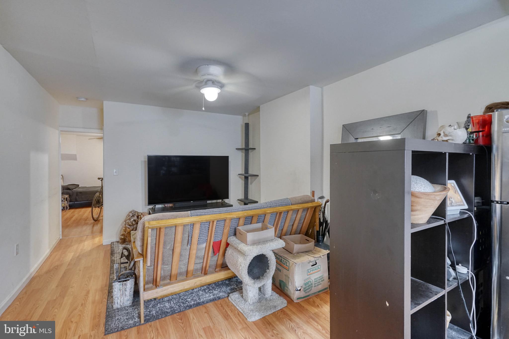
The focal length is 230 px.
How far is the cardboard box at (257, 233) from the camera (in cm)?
240.0
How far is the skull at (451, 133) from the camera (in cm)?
141.8
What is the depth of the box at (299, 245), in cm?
261.8
